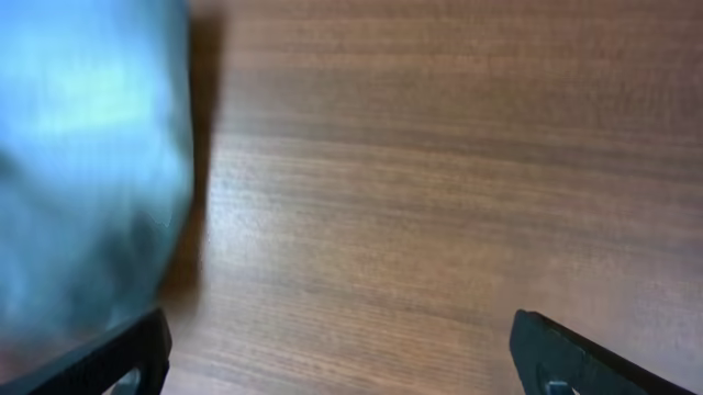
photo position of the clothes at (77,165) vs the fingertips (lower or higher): higher
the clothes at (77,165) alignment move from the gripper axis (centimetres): left by 21.3, then down by 2.1
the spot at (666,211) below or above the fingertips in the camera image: above
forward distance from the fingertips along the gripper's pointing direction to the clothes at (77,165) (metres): 0.188
